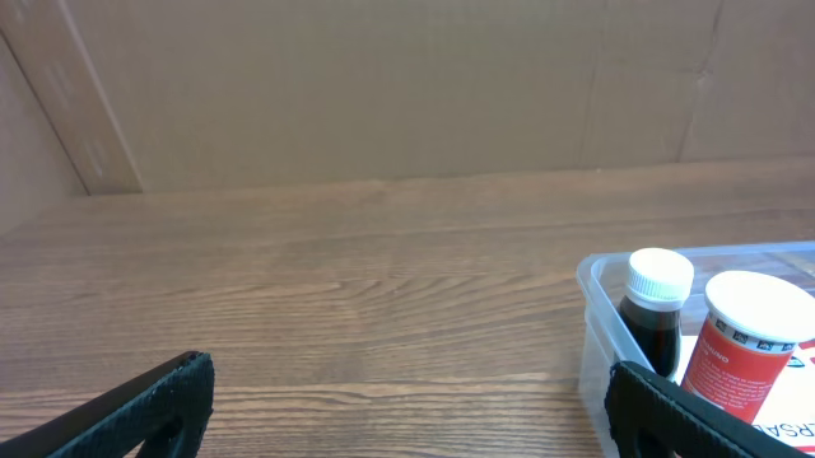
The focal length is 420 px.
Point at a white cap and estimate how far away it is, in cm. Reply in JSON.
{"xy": [660, 269], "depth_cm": 20.7}
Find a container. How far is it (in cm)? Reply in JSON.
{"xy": [779, 260], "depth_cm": 24.6}
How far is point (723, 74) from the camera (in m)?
0.542
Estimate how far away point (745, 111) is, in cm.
56.6
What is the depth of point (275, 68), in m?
0.539
